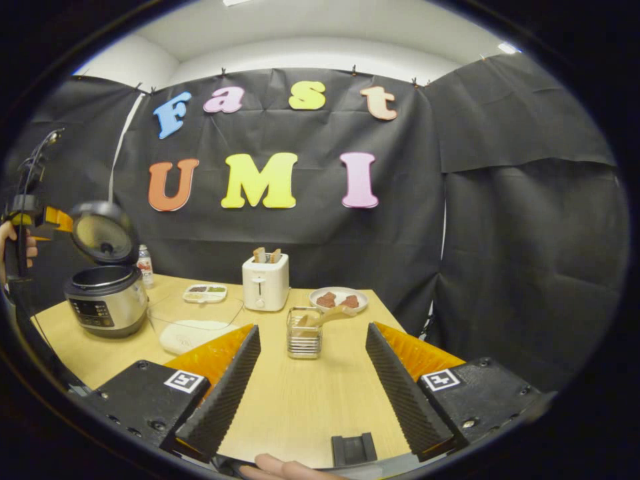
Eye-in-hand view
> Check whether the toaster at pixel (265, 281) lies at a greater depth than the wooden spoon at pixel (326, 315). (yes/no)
Yes
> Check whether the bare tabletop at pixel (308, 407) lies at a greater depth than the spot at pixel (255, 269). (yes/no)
No
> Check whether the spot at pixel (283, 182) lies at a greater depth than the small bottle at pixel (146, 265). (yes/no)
Yes
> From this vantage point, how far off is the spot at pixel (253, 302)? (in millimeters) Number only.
619
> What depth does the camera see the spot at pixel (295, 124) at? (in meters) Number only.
0.950
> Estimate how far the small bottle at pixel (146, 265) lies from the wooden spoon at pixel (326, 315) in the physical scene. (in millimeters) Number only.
729
